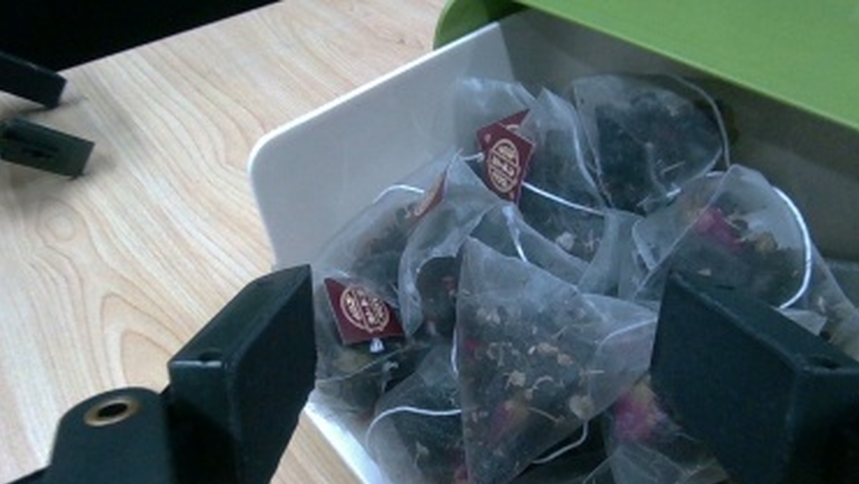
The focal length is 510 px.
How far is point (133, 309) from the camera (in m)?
0.235
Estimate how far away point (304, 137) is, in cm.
13.9
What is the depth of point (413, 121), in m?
0.159
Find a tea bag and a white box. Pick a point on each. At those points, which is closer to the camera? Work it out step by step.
Tea bag: at (552, 343), depth ≈ 11.3 cm
White box: at (343, 151), depth ≈ 14.9 cm
Depths: 11.3 < 14.9
Closer: tea bag
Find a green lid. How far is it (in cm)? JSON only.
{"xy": [830, 54], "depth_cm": 13.0}
